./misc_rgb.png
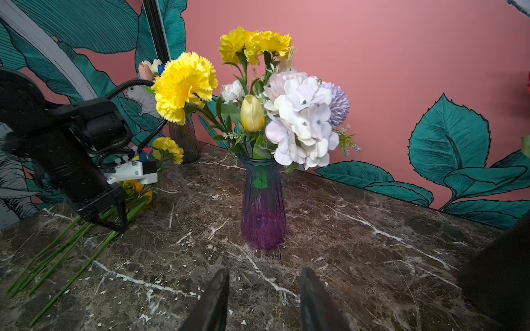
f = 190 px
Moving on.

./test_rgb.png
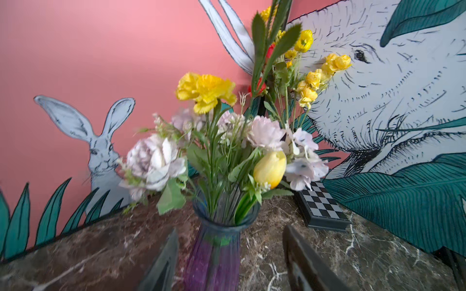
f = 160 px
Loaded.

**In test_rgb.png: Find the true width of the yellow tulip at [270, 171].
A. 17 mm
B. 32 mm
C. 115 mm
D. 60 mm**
B.

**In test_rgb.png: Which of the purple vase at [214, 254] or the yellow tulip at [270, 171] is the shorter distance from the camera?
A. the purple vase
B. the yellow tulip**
B.

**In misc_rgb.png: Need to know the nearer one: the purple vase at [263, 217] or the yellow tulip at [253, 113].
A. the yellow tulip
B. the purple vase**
A.

